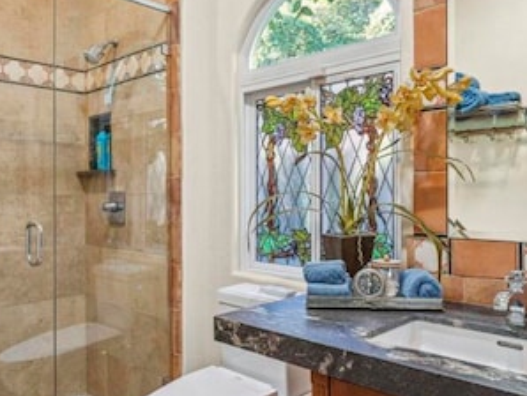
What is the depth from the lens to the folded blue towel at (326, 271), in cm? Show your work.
Edge pixels: (302, 272), (347, 272)
Real span parallel to the image plane ≈ 13.4 cm
Span in pixels = 347 - 302 = 45 px
Focal length ≈ 500 px
Depth = focal length · real span / span in pixels = 500 · 13.4 / 45 = 148.9 cm
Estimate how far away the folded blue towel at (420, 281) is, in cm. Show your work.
Edge pixels: (399, 286), (441, 286)
Real span parallel to the image plane ≈ 12.4 cm
Span in pixels = 441 - 399 = 42 px
Depth = focal length · real span / span in pixels = 500 · 12.4 / 42 = 147.6 cm
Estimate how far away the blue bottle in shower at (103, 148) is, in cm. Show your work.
Edge pixels: (102, 129), (103, 172)
Real span parallel to the image plane ≈ 22.3 cm
Span in pixels = √((103 - 102)² + (172 - 129)²) = 43 px
Depth = focal length · real span / span in pixels = 500 · 22.3 / 43 = 259.3 cm
